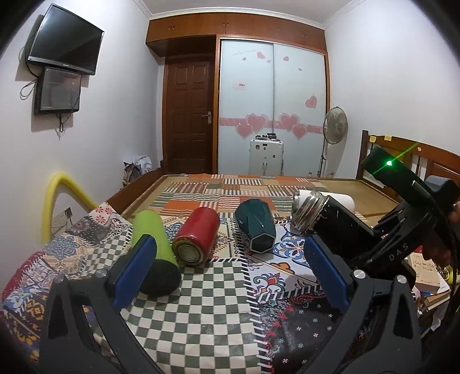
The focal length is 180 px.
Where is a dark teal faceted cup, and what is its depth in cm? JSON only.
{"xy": [255, 227], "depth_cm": 27.7}
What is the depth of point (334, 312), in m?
0.149
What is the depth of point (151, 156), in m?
2.520
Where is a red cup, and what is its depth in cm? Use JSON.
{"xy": [195, 235], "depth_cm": 24.3}
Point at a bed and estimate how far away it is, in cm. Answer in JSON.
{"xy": [287, 184], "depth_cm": 126.5}
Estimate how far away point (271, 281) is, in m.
0.219
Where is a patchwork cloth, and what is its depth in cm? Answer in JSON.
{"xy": [201, 310], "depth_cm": 17.1}
